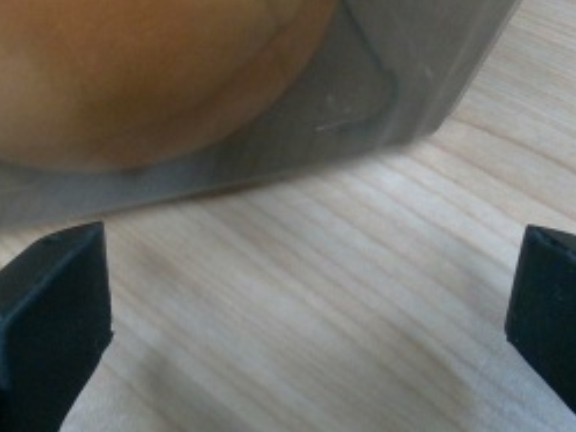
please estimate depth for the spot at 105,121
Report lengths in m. 0.097 m
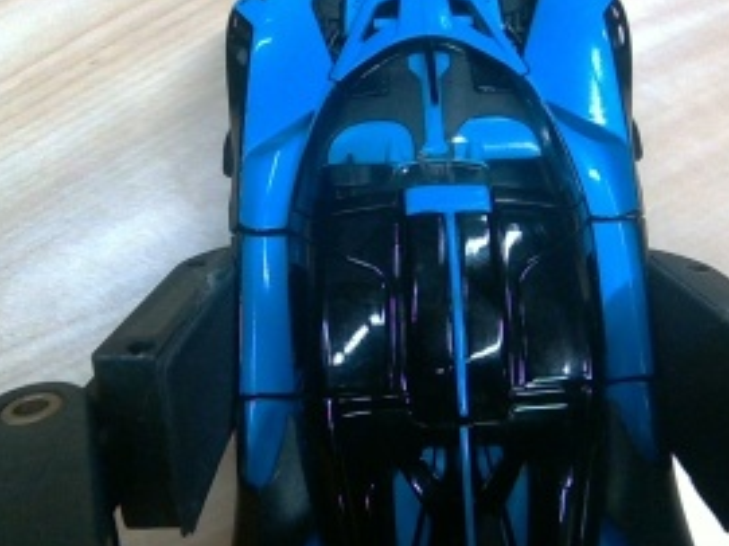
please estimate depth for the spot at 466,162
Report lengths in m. 0.082 m
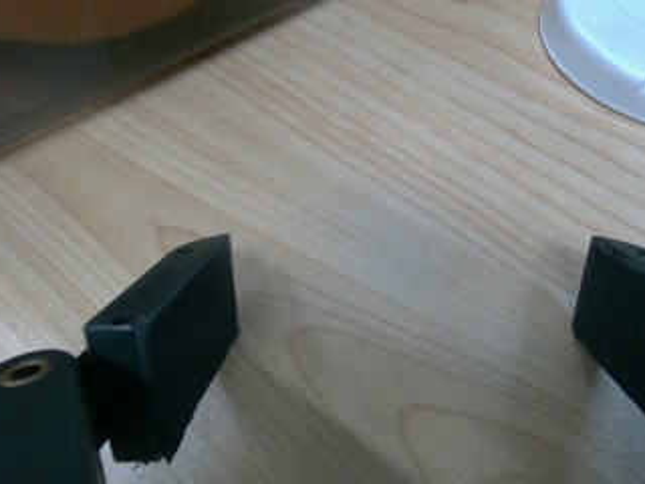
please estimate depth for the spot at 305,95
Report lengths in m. 0.137 m
